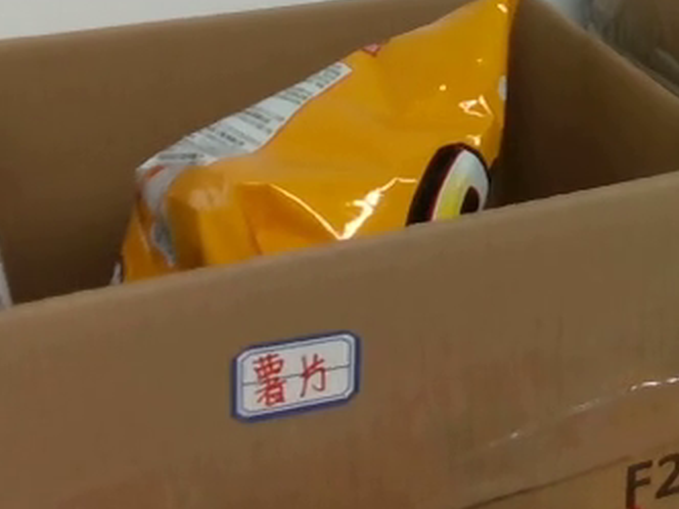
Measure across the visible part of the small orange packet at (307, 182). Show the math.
Physical size: about 17.2 cm
Edges: (119, 270), (506, 89)
Size in the image = sqrt((506 - 119)^2 + (270 - 89)^2) = 427 px
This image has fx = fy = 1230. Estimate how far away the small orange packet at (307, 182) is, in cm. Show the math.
Distance = focal length * physical size / size in the image = 1230 * 17.2 / 427 = 49.5 cm
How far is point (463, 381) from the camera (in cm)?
40.4
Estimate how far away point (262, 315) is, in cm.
35.9
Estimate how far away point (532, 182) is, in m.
0.585
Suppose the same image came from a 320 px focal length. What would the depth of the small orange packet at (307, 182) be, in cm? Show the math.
Distance = focal length * physical size / size in the image = 320 * 17.2 / 427 = 12.9 cm
